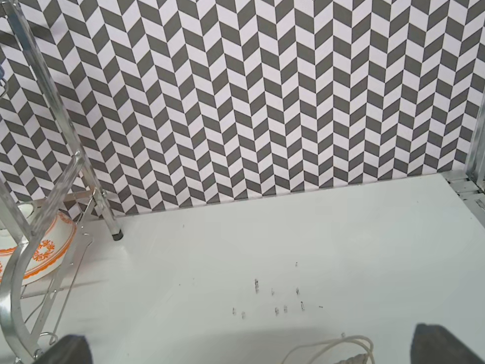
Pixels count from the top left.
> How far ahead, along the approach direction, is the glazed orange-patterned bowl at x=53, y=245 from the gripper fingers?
Approx. 0.289 meters.
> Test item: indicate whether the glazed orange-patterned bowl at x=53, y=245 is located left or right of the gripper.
Left, as far as I can tell.
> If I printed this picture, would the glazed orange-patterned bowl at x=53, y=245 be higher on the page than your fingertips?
Yes.
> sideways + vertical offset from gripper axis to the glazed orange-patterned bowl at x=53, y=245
It's 0.239 meters to the left and 0.226 meters down.
